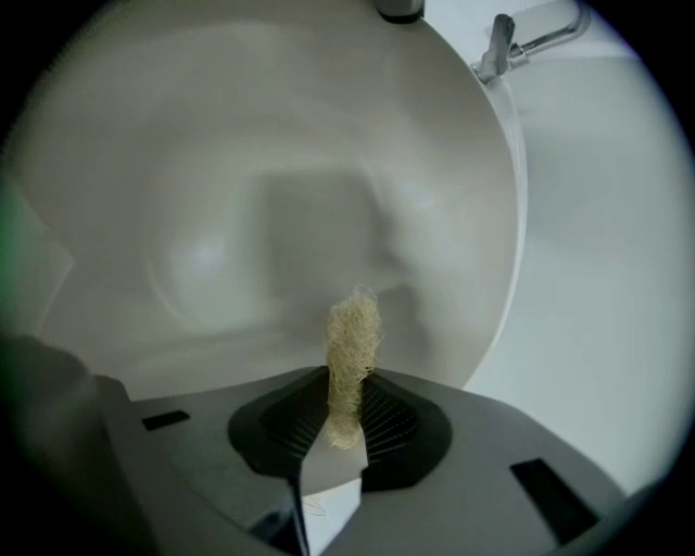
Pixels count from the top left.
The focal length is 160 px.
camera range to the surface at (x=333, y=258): 13.1 centimetres
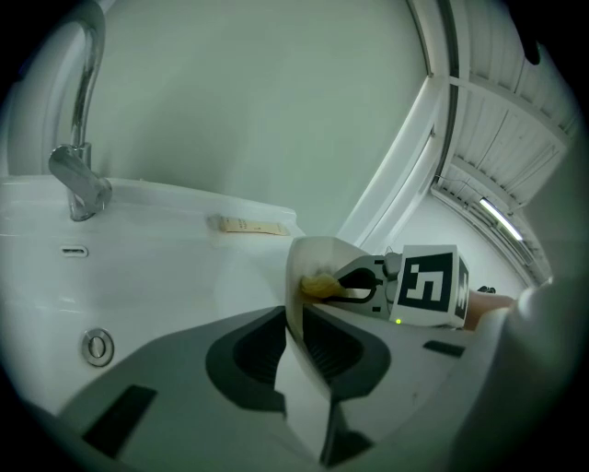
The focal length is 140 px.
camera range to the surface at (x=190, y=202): 24.5 centimetres
